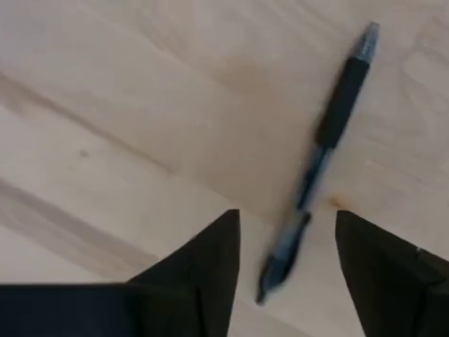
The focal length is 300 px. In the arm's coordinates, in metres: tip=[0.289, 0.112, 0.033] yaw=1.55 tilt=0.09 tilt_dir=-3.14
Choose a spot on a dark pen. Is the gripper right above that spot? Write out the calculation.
Dark pen: at (317, 162)
Spot straight below the gripper: (277, 175)
Offset right in the image ≈ 0.021 m
Offset up in the image ≈ 0.008 m
Image right, in the arm's axes = (cos(yaw), sin(yaw)) = (cos(1.55), sin(1.55)) = (0.021, 1.000)
Image up, in the arm's axes = (-sin(yaw), cos(yaw)) = (-1.000, 0.021)
Move = offset right × image right + offset up × image up = 0.021 × (0.021, 1.000) + 0.008 × (-1.000, 0.021) = (-0.008, 0.021) m
Goal = tip + move = (0.289, 0.112) + (-0.008, 0.021) = (0.281, 0.133) m
Length of the move = √((-0.008)² + 0.021²) = 0.022 m
Lined up (within 0.02 m)? 0.022 ≥ 0.02, so no
